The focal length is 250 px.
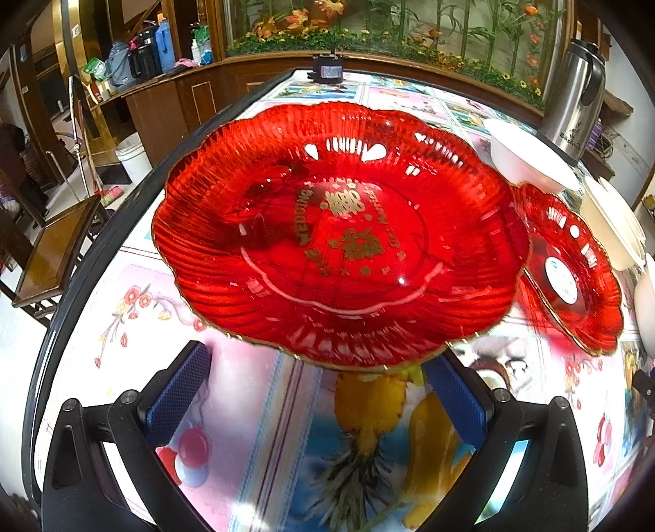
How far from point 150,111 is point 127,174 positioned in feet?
2.25

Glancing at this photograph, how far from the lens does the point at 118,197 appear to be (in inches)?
55.91

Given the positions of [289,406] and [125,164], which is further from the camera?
[125,164]

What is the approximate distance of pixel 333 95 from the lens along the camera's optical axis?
12.81 inches

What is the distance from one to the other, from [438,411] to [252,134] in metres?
0.21

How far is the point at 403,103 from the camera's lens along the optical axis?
12.74 inches

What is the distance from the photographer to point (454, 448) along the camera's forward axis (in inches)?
3.18

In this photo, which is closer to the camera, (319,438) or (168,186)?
(319,438)

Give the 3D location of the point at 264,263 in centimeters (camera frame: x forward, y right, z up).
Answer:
(14.1, -2.8, 0.3)

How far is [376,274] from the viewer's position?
0.453ft

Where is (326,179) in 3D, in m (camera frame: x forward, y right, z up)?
(0.186, 0.009, 0.068)

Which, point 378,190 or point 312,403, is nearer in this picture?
point 312,403

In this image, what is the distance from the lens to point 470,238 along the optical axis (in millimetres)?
134

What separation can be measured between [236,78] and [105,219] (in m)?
0.93

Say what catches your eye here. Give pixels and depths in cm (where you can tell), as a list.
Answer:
- smaller red plate [573,269]
- large red scalloped plate [339,233]: 15.5 cm

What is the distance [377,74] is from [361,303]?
555 mm

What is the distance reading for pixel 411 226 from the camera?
0.16 meters

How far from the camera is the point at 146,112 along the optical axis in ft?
3.29
